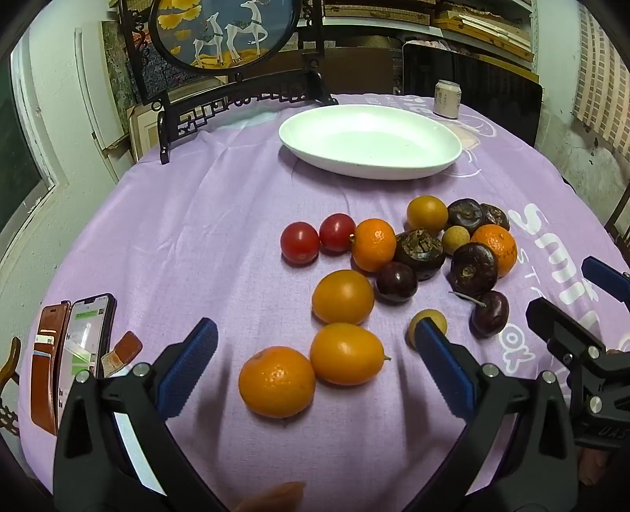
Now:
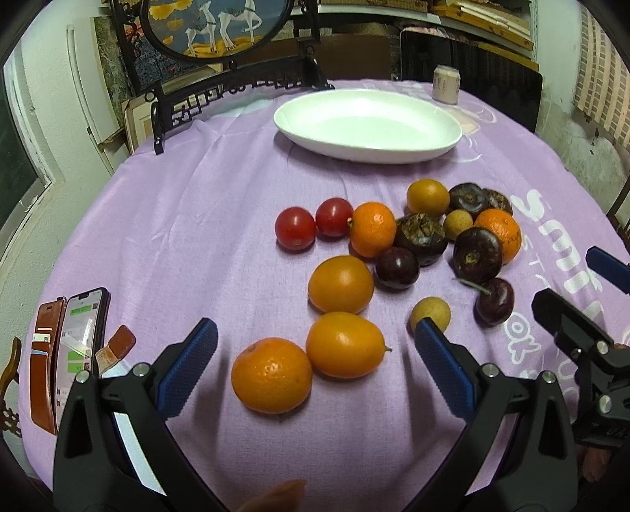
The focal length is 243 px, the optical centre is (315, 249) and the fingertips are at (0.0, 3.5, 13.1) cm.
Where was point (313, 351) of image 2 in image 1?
[316, 359]
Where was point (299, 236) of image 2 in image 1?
[303, 250]
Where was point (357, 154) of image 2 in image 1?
[359, 171]
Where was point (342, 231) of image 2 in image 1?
[344, 246]
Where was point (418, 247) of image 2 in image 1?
[417, 262]
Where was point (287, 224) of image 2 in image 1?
[292, 238]
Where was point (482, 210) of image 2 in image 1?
[479, 225]
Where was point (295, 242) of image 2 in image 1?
[300, 256]
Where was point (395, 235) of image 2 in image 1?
[395, 250]
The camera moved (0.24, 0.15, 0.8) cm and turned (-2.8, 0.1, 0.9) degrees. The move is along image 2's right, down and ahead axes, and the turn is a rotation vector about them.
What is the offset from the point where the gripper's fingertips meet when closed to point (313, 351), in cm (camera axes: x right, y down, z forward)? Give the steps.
Same point in image 1: (316, 359)
Lens distortion: small
Without the rotation = (316, 359) rotated by (2.8, -0.1, -0.9) degrees = (317, 345)
Shift in y = 345 - 351 = -6 px, too small to triangulate
Depth: about 10.9 cm
Right of the camera: about -0.1 cm
Down from the camera: about 4.9 cm
From the fingertips = (right, down, depth) - fingertips = (-0.1, 4.9, 10.9) - (0.0, 3.5, 13.1) = (-0.1, 1.4, -2.2) cm
Between the fingers? yes
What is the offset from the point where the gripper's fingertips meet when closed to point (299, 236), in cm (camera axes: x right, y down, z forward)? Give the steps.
Same point in image 1: (303, 250)
Lens distortion: small
Without the rotation = (303, 250) rotated by (2.8, -0.1, -0.9) degrees = (302, 238)
Shift in x = 302 - 299 = 3 px, too small to triangulate
Depth: about 16.5 cm
Right of the camera = (x - centre x) * depth / focal length = (299 - 315) * 16.5 / 243 = -1.1 cm
Down from the camera = (y - centre y) * depth / focal length = (236 - 249) * 16.5 / 243 = -0.9 cm
From the fingertips = (right, down, depth) - fingertips = (-1.1, -0.9, 16.5) - (0.0, 3.5, 13.1) = (-1.1, -4.4, 3.4) cm
Between the fingers? no
